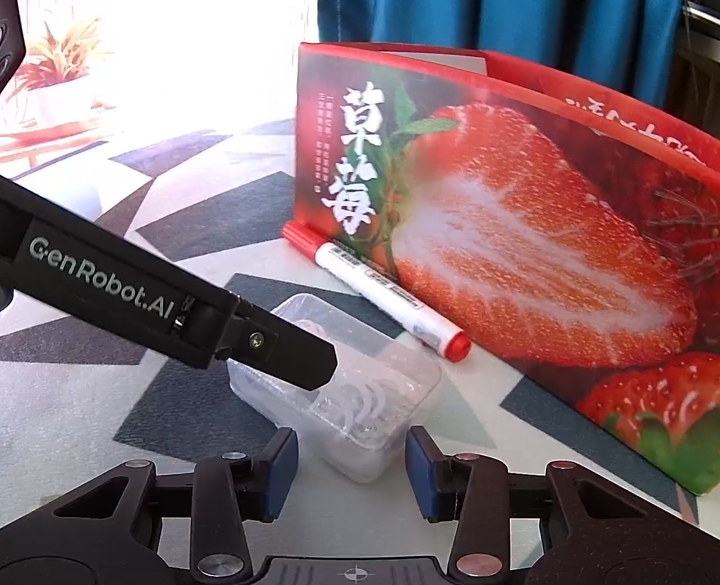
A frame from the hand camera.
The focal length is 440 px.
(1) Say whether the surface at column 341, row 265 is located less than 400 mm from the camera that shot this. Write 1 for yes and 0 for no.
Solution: 1
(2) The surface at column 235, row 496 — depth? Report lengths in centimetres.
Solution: around 7.4 cm
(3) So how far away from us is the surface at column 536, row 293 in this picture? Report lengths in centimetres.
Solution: around 18.5 cm
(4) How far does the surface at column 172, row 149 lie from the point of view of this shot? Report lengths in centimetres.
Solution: around 43.3 cm
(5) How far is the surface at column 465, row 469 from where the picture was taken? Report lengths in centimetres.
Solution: around 9.2 cm
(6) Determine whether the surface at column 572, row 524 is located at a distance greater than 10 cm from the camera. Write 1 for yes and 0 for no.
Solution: 0
